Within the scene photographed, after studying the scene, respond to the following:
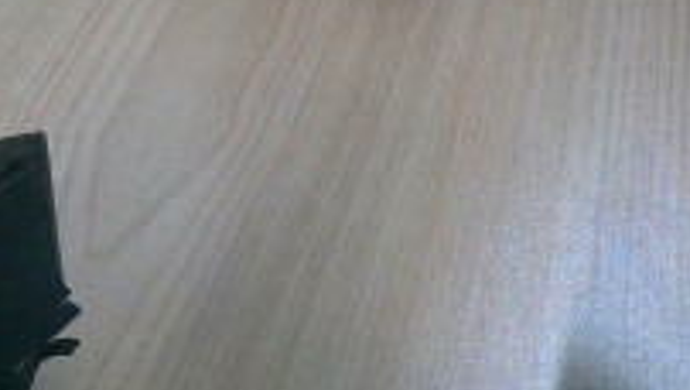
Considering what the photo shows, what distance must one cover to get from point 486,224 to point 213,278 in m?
0.048

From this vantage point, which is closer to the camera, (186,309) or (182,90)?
(186,309)

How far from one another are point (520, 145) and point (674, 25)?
0.048 meters

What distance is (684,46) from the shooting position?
0.152 meters

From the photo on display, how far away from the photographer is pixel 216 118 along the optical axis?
14.0cm

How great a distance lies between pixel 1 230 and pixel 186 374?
46 mm

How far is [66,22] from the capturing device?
0.151 metres

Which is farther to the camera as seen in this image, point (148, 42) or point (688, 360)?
point (148, 42)

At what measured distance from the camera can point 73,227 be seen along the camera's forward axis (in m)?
0.127

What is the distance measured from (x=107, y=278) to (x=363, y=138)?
2.03 inches

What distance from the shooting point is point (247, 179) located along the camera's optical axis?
0.437ft

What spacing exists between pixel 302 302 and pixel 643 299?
0.056 m

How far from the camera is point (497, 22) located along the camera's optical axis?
15.4cm

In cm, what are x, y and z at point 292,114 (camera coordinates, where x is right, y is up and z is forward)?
(-1.0, 1.5, 14.0)

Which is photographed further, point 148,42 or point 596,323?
point 148,42

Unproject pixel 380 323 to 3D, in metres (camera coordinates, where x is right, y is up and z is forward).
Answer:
(0.006, -0.020, 0.121)

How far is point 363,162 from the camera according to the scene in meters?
0.136

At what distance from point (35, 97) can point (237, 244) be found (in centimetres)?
5.1

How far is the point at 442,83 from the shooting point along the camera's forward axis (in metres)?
0.145

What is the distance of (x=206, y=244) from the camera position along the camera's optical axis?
127 mm

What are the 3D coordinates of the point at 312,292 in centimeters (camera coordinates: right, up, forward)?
(-0.5, -1.6, 12.3)
